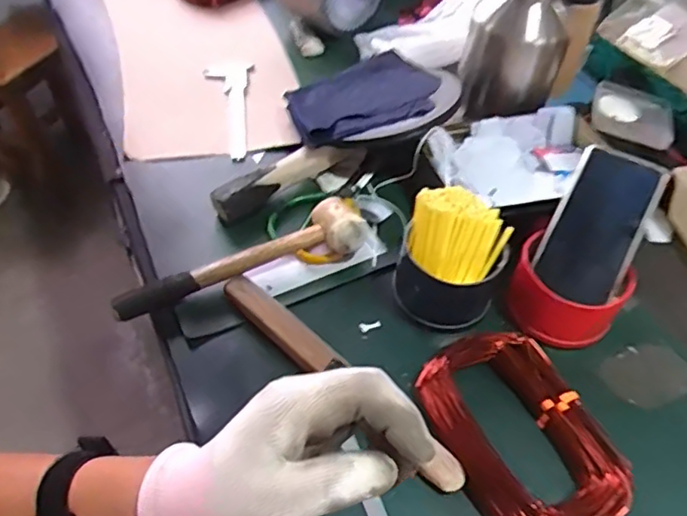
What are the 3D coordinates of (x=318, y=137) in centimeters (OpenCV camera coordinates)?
(-2.9, -14.0, 67.0)

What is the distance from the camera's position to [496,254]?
1.832 feet

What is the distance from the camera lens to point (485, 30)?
28.43 inches

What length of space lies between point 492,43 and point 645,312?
368 millimetres

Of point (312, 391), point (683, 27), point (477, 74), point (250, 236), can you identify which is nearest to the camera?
point (312, 391)

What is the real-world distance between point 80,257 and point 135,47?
65.5 cm

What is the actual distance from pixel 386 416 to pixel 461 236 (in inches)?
12.42

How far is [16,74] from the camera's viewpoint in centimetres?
139.2

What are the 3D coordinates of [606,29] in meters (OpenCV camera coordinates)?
(0.387, -0.337, 0.858)

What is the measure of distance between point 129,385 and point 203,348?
97.0cm

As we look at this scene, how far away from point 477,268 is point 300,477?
0.338 metres

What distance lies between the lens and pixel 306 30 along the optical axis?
925 mm

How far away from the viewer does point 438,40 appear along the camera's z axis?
2.733 ft

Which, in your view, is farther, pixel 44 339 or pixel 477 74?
pixel 44 339

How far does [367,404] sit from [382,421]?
1.1 cm

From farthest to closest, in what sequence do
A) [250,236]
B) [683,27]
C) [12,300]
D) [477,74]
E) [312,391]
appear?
[12,300] > [683,27] > [477,74] > [250,236] > [312,391]

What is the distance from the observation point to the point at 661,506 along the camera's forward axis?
0.482 metres

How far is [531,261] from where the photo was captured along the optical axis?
1.867 ft

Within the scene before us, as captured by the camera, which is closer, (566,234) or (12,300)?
(566,234)

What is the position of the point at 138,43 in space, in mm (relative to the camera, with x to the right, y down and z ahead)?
(-357, -374, 1001)

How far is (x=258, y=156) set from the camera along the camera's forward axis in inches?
28.71

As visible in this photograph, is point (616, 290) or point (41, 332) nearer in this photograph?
point (616, 290)

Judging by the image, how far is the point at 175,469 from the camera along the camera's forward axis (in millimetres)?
309
